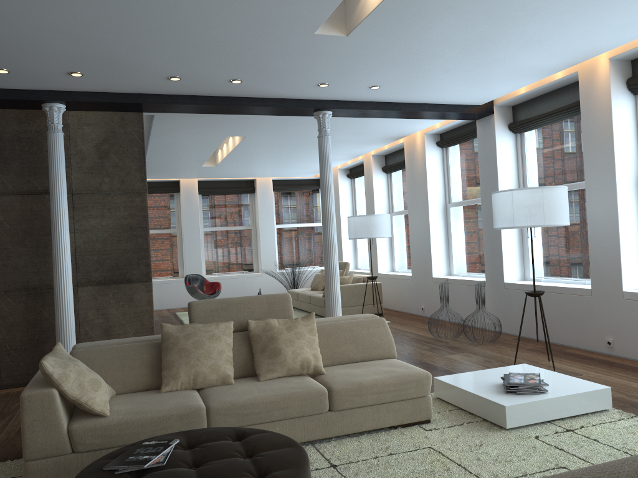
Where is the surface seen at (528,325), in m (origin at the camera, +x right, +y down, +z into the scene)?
(2.58, 1.07, 6.83)

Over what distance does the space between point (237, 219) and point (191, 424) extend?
10.6m

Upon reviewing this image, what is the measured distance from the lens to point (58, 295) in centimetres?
560

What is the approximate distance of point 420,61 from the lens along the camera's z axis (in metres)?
5.27

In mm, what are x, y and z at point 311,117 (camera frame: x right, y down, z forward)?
(-103, -1613, 7316)

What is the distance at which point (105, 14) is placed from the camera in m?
3.84

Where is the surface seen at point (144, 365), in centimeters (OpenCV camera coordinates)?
(-119, 86, 377)

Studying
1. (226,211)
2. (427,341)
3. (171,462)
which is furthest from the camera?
(226,211)

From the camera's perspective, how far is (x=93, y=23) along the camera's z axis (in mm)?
3998

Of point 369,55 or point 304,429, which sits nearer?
point 304,429

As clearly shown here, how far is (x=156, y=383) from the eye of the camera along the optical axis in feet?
12.3

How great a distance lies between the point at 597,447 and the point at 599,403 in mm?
690

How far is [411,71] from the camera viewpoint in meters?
5.57

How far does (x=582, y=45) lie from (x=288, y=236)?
976 centimetres

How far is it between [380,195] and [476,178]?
287 cm

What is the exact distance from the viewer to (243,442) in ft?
8.98

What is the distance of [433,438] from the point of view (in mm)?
3564

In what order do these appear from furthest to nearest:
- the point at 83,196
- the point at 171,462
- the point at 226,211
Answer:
the point at 226,211, the point at 83,196, the point at 171,462

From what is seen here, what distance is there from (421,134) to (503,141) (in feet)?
6.37

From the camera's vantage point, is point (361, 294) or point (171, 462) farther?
point (361, 294)

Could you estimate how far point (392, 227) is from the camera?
1087cm

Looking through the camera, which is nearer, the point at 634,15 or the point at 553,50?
the point at 634,15

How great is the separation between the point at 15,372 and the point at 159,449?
396 centimetres
